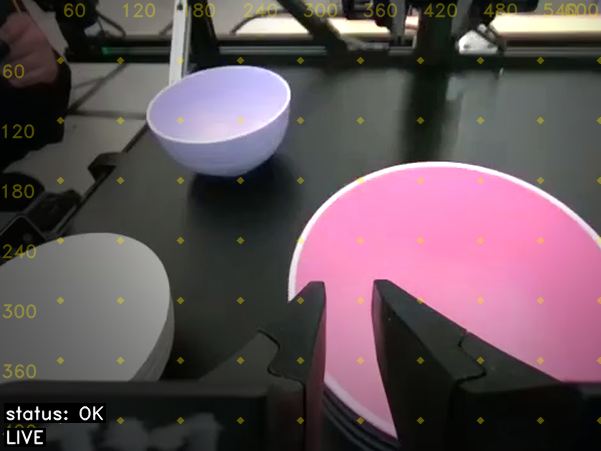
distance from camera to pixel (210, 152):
378 mm.
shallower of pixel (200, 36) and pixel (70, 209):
Pixel (70, 209).
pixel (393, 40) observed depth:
609 mm.
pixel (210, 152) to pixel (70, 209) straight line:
181 mm.
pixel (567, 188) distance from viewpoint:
380 mm.
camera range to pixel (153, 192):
446 mm.
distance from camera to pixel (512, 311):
222 mm.
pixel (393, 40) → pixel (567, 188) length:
353 mm.
